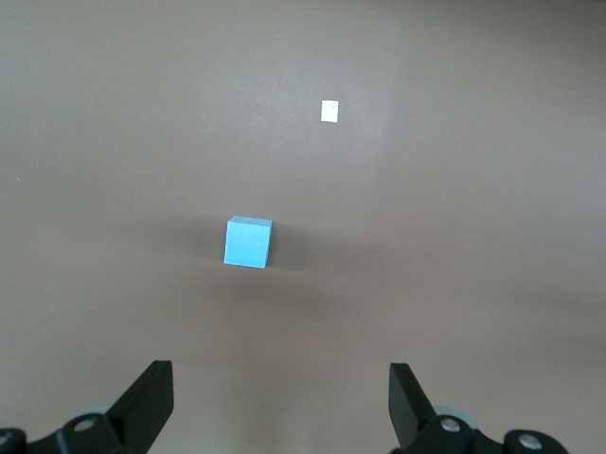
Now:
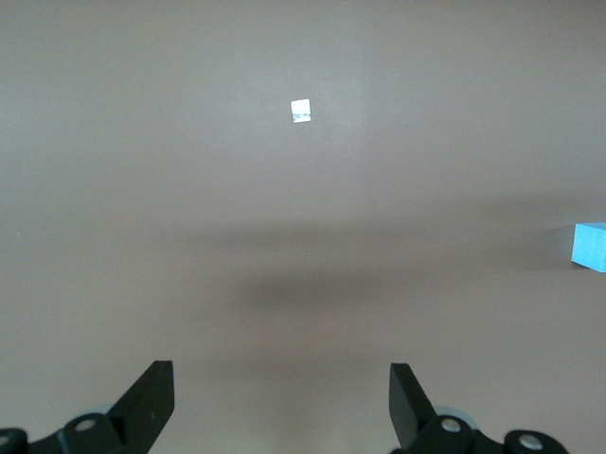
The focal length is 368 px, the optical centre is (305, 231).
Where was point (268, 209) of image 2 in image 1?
[280, 200]
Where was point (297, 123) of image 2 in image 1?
[324, 122]
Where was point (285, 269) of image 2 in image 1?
[285, 260]
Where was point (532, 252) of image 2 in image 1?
[516, 281]
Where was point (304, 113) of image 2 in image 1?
[332, 114]
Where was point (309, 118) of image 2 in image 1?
[335, 120]
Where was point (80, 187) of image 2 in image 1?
[93, 144]
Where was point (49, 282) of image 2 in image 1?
[41, 235]
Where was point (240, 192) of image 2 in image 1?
[256, 178]
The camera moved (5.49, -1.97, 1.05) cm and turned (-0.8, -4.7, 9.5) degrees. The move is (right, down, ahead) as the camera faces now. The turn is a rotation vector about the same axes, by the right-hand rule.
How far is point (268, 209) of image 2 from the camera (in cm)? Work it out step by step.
Same point in image 1: (280, 200)
Lens distortion: small
Corrected for the turn = (280, 200) rotated by (0.8, 4.7, -9.5) degrees = (305, 197)
Disparity in x = 305 − 268 = 37 px
Pixels from centre = 305 − 305 = 0 px
Depth = (focal length × move right − pixels from centre × move ahead) / disparity = (368 × 5.49 − 0 × 1.05) / 37 = (2020.32 − 0) / 37 = 2020.32 / 37 = 54.6 cm
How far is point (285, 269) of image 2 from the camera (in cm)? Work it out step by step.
Same point in image 1: (285, 260)
Lens distortion: small
Corrected for the turn = (285, 260) rotated by (0.8, 4.7, -9.5) degrees = (320, 255)
Disparity in x = 320 − 285 = 35 px
Pixels from centre = 320 − 305 = 15 px
Depth = (focal length × move right − pixels from centre × move ahead) / disparity = (368 × 5.49 − 15 × 1.05) / 35 = (2020.32 − 15.75) / 35 = 2004.57 / 35 = 57.3 cm
